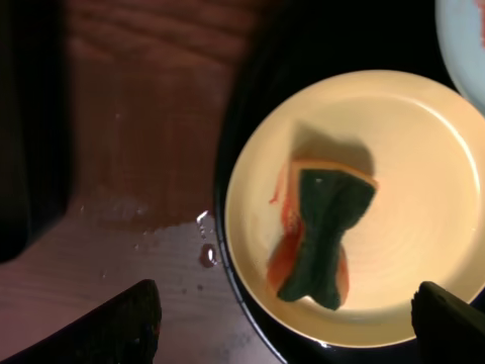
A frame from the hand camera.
Query: If a printed copy of the photo were rotated by 180 degrees once, where would the yellow plate at column 383, row 121 be, right or left?
Result: left
Query: A person stands in front of the camera, facing it. Which of their hands, right or left, is nearer to the yellow plate at column 383, row 121?
Result: left
